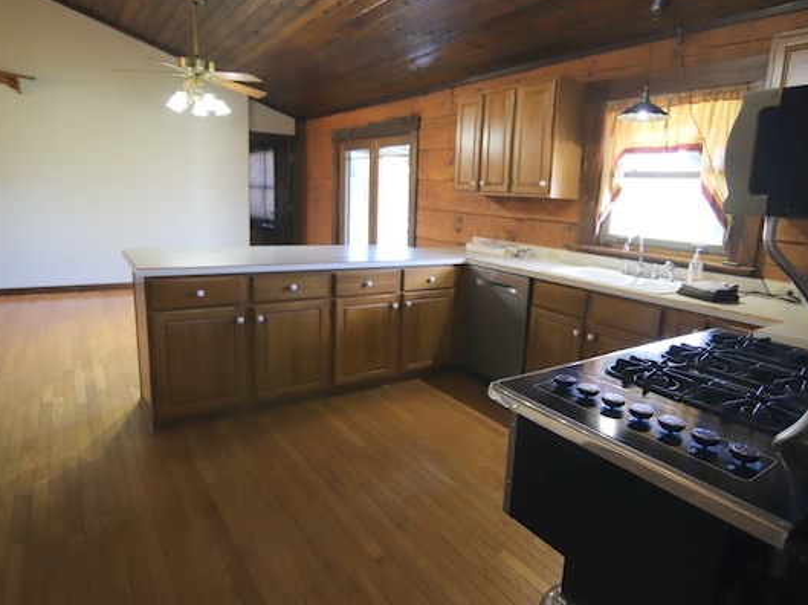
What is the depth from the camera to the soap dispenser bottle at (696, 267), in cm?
285.2
